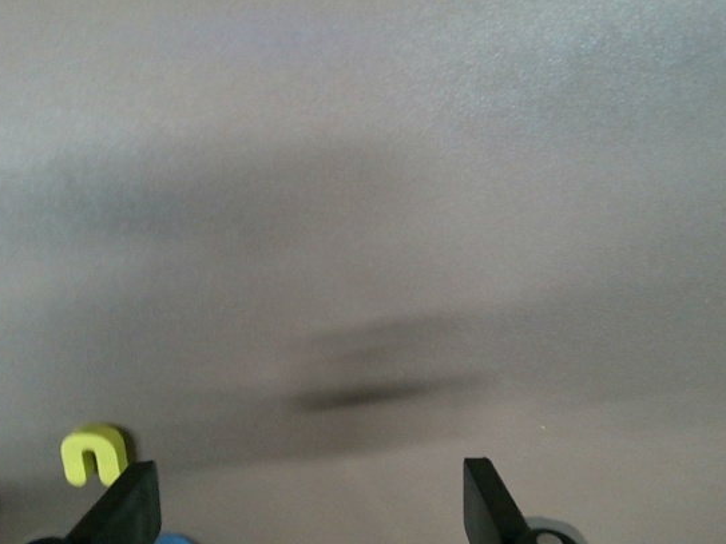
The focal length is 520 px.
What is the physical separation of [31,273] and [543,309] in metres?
0.191

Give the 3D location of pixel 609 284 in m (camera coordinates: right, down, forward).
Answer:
(0.088, 0.004, 0.188)

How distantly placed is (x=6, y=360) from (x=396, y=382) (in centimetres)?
15.5

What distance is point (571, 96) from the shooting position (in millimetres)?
171

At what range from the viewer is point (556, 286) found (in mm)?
189

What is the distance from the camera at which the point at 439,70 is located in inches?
6.68

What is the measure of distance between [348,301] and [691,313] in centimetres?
12.5

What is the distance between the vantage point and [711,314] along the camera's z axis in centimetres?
19.1

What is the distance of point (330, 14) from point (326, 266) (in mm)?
84

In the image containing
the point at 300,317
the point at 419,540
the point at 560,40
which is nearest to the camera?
the point at 560,40

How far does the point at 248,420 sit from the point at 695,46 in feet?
0.669

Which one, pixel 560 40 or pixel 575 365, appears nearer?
pixel 560 40

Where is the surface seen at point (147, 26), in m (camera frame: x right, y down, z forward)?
(-0.070, -0.080, 0.167)

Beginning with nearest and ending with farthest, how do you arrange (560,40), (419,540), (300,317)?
(560,40) → (300,317) → (419,540)

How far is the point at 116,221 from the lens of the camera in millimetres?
184

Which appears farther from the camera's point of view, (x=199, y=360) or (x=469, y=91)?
(x=199, y=360)

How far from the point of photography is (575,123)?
0.570 feet

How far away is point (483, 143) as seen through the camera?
176 millimetres

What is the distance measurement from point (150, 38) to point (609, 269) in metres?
0.176

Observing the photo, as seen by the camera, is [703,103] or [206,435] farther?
[206,435]

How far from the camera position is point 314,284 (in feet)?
0.620

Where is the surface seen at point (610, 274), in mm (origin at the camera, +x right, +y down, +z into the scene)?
(88, 1, 187)

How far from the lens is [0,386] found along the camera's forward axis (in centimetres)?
20.2
